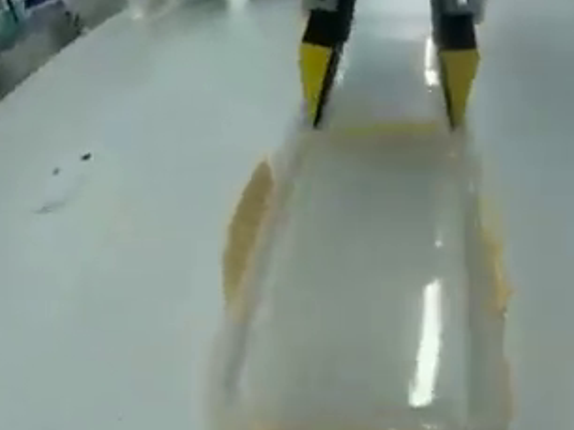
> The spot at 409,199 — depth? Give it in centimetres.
19.5 cm
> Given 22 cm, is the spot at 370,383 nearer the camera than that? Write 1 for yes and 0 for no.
1
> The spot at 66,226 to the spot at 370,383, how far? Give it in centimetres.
23.5 cm
